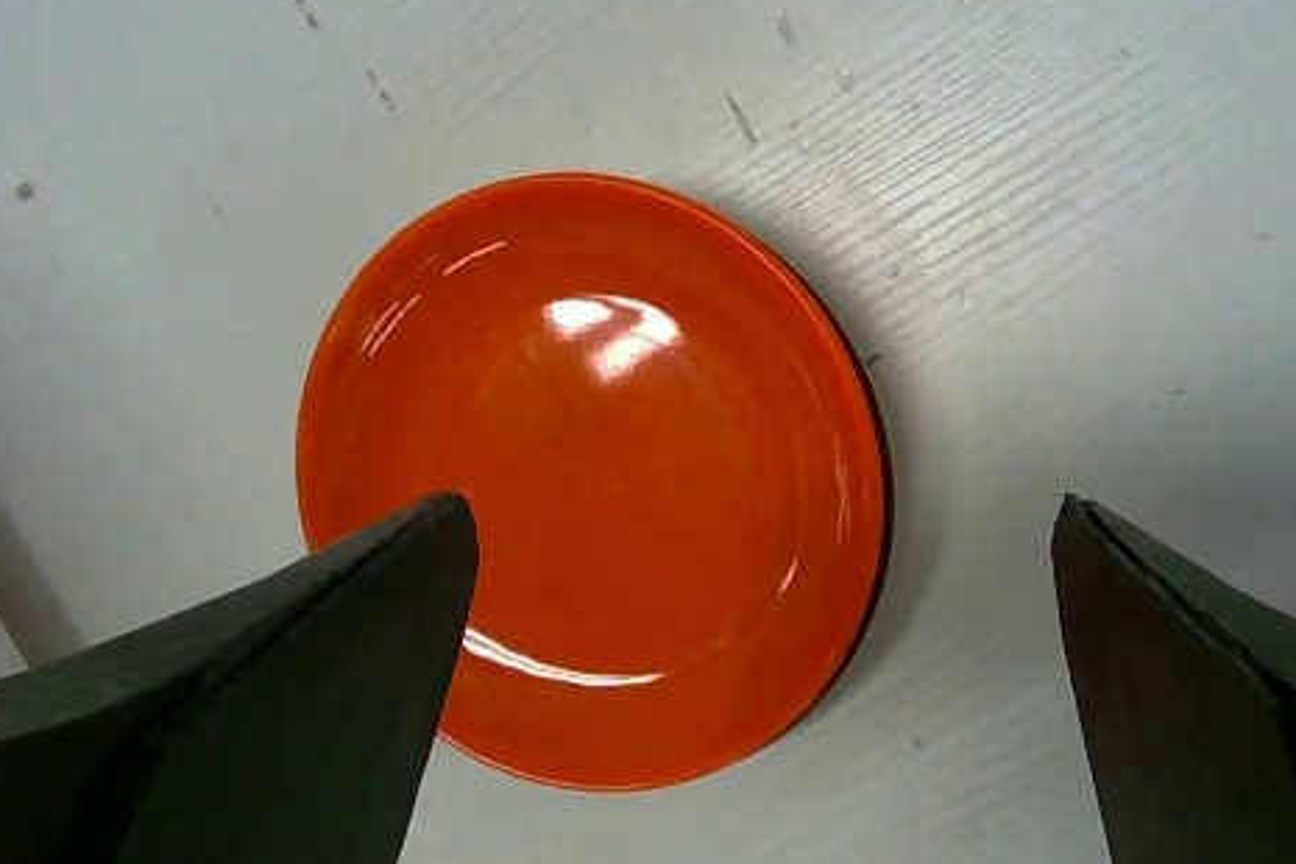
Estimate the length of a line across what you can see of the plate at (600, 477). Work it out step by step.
Physical size ≈ 14.9 cm
Edges: (422, 218), (782, 732)
Size in the image = √((782 - 422)² + (732 - 218)²) = 628 px
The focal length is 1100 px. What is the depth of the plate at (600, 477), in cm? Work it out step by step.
Depth = focal length × physical size / size in the image = 1100 × 14.9 / 628 = 26.1 cm
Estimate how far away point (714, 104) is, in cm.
27.7
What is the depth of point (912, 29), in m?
0.263
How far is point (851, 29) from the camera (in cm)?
26.7
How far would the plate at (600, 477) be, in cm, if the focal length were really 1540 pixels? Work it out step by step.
Depth = focal length × physical size / size in the image = 1540 × 14.9 / 628 = 36.5 cm
